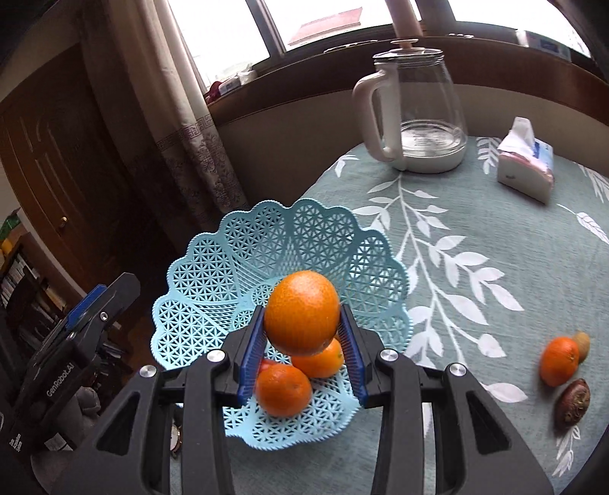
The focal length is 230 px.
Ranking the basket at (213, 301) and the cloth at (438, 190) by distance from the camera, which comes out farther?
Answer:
It's the cloth.
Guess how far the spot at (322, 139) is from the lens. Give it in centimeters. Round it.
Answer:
Somewhere near 64 centimeters.
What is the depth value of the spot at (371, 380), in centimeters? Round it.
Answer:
Roughly 7 centimeters.
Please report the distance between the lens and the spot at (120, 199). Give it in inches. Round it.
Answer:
It's about 46 inches away.
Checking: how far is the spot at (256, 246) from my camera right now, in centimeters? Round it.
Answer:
About 25 centimeters from the camera.
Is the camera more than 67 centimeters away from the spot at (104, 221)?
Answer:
yes
